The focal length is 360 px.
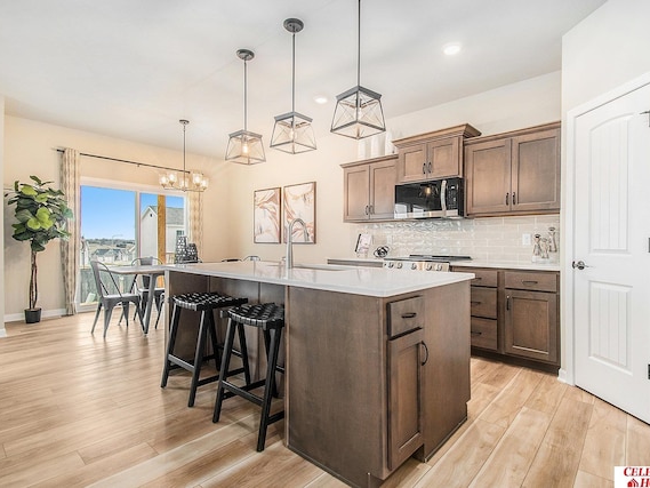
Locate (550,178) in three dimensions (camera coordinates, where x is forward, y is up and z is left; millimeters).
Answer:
(3184, 590, -2042)

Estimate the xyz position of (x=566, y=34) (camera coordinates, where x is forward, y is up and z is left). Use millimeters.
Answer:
(2847, 1696, -1958)

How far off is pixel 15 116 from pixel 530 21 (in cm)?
617

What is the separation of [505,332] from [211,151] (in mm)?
5721

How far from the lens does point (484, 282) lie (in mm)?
3307

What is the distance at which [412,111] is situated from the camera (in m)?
4.59

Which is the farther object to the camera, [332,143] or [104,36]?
[332,143]

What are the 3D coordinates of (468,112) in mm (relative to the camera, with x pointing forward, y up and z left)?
(4107, 1529, -1679)

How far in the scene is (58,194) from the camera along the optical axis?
4.96 m

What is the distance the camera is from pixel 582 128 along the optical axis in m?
2.63

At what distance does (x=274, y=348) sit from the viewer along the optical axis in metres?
1.94

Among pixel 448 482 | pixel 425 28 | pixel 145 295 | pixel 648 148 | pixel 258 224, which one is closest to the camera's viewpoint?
pixel 448 482

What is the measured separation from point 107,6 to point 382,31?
2.06 meters

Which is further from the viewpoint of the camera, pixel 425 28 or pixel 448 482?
pixel 425 28

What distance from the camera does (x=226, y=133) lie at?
560cm

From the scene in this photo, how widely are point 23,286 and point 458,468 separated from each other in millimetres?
5862

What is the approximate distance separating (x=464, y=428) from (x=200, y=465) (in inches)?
58.1

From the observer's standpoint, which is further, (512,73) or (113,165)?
(113,165)

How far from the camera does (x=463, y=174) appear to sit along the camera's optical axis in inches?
148

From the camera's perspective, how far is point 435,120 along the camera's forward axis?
4.40 metres

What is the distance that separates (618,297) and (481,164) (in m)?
1.78

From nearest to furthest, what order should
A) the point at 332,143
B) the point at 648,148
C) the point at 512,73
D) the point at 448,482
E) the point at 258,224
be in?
1. the point at 448,482
2. the point at 648,148
3. the point at 512,73
4. the point at 332,143
5. the point at 258,224

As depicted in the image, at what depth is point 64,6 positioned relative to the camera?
2626mm
